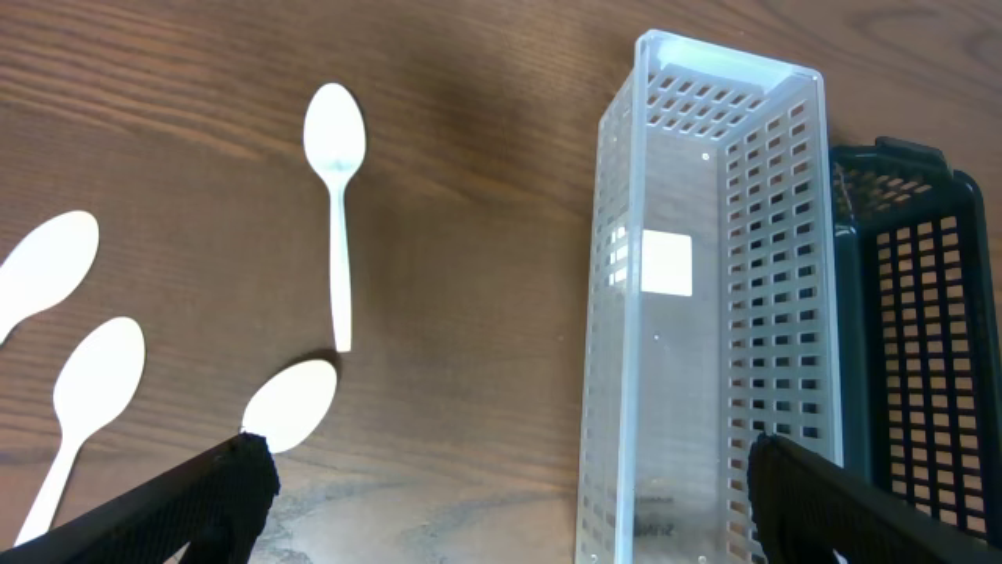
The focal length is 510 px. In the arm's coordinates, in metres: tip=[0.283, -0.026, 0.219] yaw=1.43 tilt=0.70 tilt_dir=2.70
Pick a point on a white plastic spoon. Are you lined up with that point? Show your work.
White plastic spoon: pixel (47, 265)
Spot straight below the gripper: (411, 411)
Offset right in the picture ≈ -0.205 m
Offset up in the picture ≈ 0.078 m
Picture right, in the arm's axes = (cos(yaw), sin(yaw)) = (cos(1.43), sin(1.43)) = (0.140, 0.990)
Picture up, in the arm's axes = (-sin(yaw), cos(yaw)) = (-0.990, 0.140)
Move = offset right · picture right + offset up · picture up = -0.205 · (0.140, 0.990) + 0.078 · (-0.990, 0.140) = (-0.106, -0.192) m
Target = tip + move = (0.283, -0.026) + (-0.106, -0.192) = (0.177, -0.218) m
Length of the move = √((-0.106)² + (-0.192)²) = 0.219 m
Lined up (within 0.02 m)? 0.219 ≥ 0.02, so no
